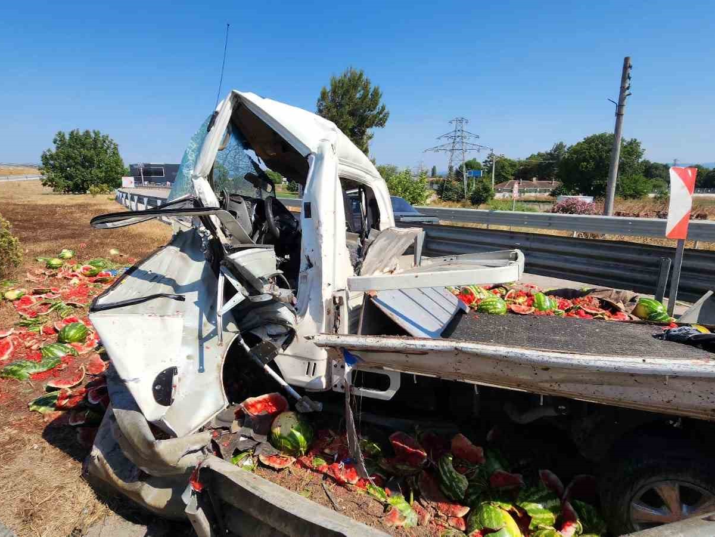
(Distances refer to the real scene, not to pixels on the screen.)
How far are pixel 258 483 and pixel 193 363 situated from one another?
87 centimetres

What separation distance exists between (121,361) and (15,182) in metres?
73.6

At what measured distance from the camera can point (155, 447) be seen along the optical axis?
2304 mm

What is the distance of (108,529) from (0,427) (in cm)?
171

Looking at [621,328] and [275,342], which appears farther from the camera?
[621,328]

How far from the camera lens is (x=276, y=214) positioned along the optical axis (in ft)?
13.4

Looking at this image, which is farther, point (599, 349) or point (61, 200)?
point (61, 200)

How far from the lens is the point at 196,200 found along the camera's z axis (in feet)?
10.2

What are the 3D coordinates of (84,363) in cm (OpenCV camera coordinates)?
(-313, 108, 469)

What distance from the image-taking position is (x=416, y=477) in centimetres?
262

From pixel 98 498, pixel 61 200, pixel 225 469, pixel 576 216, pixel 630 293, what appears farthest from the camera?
pixel 61 200

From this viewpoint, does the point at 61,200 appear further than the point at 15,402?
Yes

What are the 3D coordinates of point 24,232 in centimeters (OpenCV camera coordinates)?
(-1142, -124, 1400)

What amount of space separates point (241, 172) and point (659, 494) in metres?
3.82

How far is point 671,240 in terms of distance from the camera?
11.8 m

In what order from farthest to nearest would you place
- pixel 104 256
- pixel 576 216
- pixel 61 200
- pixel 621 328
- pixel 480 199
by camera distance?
pixel 480 199 → pixel 61 200 → pixel 576 216 → pixel 104 256 → pixel 621 328

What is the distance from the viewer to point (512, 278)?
258cm

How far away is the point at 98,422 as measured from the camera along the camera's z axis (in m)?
3.52

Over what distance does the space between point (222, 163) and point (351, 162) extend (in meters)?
1.13

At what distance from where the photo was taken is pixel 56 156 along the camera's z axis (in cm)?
4009

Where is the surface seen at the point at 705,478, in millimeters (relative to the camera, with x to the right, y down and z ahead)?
(1712, 1033, 2014)

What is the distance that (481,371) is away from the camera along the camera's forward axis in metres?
2.19

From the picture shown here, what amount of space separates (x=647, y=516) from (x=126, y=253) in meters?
11.4
